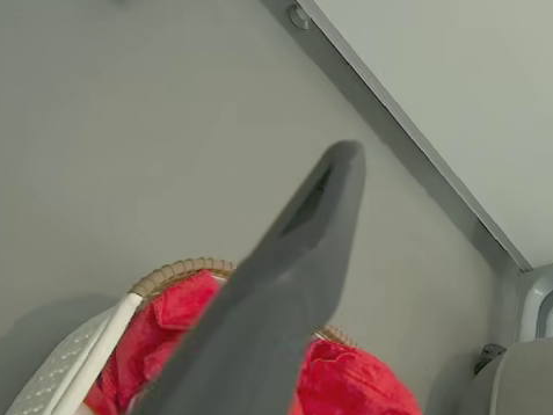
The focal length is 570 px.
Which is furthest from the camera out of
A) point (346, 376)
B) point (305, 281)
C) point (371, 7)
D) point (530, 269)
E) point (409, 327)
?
point (530, 269)

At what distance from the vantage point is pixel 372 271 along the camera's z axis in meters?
0.769

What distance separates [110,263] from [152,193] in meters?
0.077

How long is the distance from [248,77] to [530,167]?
405mm

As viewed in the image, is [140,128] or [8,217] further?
[140,128]

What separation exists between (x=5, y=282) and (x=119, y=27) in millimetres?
266

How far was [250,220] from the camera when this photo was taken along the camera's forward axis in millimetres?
665

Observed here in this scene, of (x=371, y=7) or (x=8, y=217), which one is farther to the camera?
(x=371, y=7)

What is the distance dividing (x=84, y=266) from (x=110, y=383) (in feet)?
0.423

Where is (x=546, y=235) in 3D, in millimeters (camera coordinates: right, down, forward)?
(421, 54, 844)

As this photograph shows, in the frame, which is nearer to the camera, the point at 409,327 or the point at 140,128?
the point at 140,128

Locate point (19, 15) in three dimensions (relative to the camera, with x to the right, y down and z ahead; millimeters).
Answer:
(-221, -171, 564)

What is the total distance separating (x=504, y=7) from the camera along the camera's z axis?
60.5 centimetres

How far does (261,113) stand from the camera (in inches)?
28.23

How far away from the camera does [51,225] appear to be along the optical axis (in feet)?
1.770

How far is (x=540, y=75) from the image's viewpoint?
2.123 feet

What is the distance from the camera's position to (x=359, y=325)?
2.395ft

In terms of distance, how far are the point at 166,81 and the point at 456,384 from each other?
566 millimetres

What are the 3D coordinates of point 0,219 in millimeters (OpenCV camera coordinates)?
(-204, 6, 518)

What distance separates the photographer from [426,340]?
0.801 m

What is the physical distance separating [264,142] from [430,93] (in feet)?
0.745

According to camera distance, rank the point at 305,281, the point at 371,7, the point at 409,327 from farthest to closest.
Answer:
1. the point at 409,327
2. the point at 371,7
3. the point at 305,281

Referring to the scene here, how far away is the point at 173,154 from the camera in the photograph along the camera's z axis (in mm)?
626
